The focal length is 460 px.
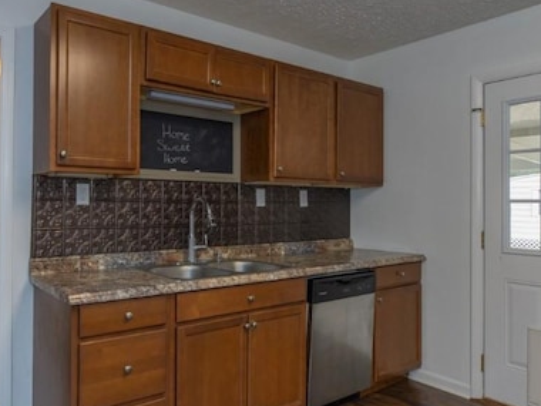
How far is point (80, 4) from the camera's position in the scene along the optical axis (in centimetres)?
244

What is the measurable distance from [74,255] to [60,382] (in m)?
0.70

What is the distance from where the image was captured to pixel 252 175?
3103mm

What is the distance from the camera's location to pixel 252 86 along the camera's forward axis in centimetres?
283

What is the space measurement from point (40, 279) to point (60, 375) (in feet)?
1.63

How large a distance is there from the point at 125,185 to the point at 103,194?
15 centimetres

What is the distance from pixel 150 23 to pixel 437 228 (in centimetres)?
244

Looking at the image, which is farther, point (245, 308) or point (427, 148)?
point (427, 148)

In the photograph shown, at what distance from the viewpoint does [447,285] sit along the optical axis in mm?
3452

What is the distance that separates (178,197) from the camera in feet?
9.47

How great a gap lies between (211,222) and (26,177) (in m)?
1.16

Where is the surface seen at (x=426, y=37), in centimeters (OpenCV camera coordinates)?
(112, -121, 354)

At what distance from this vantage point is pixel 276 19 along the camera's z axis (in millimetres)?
3099

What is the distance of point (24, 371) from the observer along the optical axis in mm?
2258

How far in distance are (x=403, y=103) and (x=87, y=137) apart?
2516 mm

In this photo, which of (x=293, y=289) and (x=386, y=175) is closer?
(x=293, y=289)

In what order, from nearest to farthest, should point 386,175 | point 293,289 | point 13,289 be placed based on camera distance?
point 13,289, point 293,289, point 386,175

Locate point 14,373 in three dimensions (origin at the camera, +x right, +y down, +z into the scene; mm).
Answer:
(-1315, 881, 2235)

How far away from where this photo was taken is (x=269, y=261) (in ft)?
10.3

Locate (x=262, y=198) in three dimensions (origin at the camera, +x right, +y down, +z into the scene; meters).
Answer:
(-0.07, -0.03, 3.42)

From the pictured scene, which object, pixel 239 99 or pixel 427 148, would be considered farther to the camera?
pixel 427 148

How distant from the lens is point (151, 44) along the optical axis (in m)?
2.34

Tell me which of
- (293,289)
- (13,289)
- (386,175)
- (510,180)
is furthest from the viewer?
(386,175)
